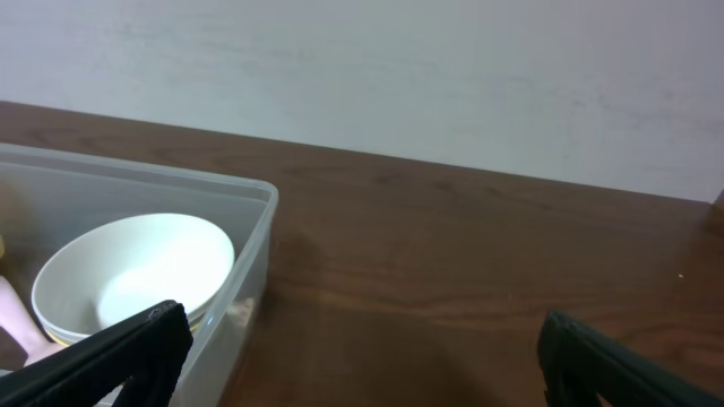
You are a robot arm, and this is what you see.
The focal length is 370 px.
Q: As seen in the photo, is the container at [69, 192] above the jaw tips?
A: yes
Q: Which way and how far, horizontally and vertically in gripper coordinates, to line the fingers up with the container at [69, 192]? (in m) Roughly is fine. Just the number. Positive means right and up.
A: -0.25, -0.05
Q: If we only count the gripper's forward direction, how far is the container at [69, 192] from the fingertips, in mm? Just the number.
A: 209
